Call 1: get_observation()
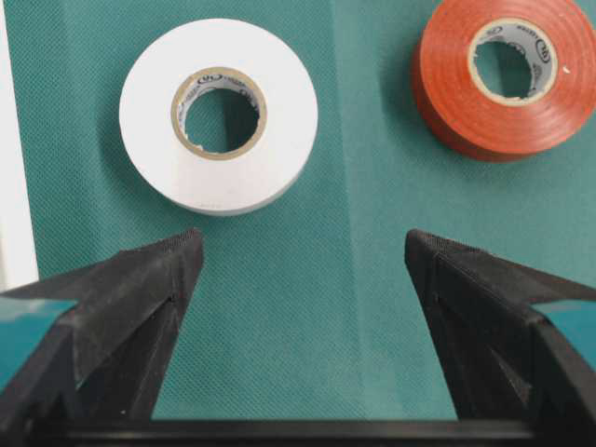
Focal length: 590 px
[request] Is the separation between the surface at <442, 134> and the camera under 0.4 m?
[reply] yes
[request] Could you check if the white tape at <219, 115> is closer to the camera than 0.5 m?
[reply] yes
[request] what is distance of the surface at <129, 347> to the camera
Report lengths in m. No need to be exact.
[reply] 0.14 m
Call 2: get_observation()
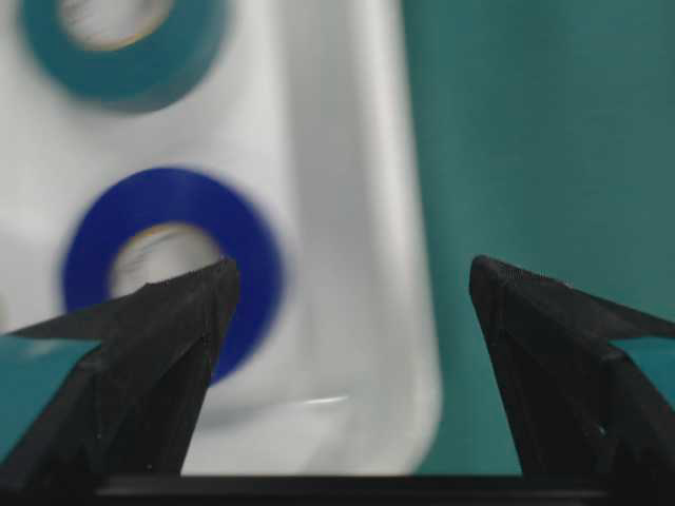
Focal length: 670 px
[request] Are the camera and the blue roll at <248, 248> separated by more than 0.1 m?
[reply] yes
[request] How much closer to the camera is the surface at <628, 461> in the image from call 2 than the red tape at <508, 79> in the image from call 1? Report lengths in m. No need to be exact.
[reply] 0.16 m
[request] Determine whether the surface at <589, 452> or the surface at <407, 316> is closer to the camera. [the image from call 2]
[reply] the surface at <589, 452>
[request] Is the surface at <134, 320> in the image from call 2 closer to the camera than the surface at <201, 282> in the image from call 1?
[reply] yes
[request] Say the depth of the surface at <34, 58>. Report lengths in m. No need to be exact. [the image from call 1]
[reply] 0.24 m
